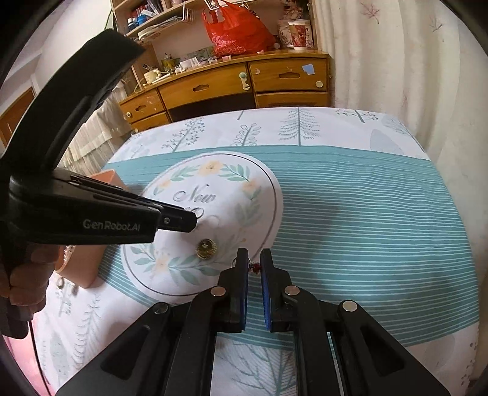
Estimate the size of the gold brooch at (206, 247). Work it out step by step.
Physical size ≈ 1.8 cm
Edge pixels: (200, 258), (211, 240)
Size in the image = √((211 − 200)² + (258 − 240)²) = 21 px
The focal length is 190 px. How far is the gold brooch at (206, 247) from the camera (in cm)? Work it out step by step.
Distance from the camera = focal length × physical size / size in the image = 190 × 1.8 / 21 = 16.3 cm
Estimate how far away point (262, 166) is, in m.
0.222
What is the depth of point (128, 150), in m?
0.361
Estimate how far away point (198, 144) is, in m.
0.287
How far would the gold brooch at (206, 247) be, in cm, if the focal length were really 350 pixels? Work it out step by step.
Distance from the camera = focal length × physical size / size in the image = 350 × 1.8 / 21 = 30.0 cm
